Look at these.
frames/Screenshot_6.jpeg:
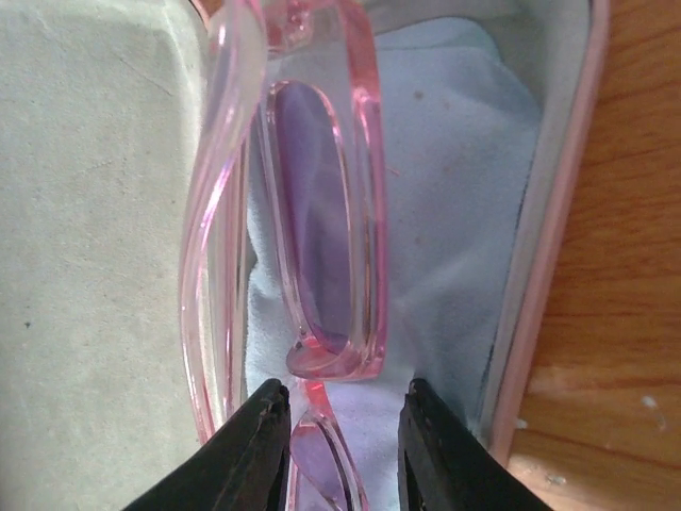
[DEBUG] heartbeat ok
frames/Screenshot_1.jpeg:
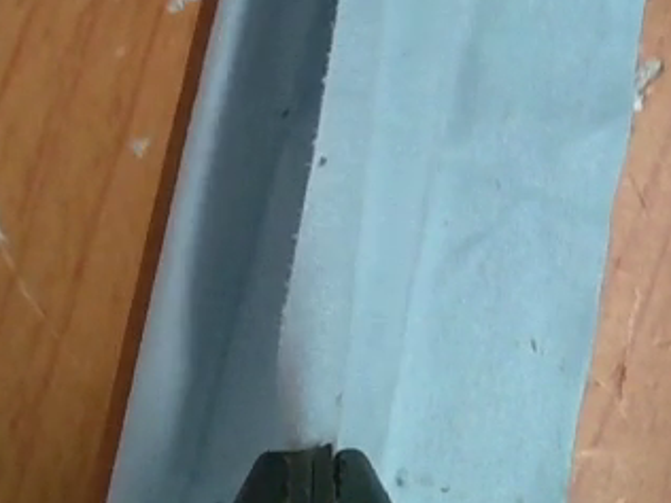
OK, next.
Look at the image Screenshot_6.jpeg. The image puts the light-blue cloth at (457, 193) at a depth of 79 mm.
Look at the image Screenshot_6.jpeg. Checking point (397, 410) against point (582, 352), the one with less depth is point (582, 352).
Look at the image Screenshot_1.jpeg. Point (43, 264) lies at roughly 119 mm from the camera.
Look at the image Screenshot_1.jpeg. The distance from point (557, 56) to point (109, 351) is 81 mm.
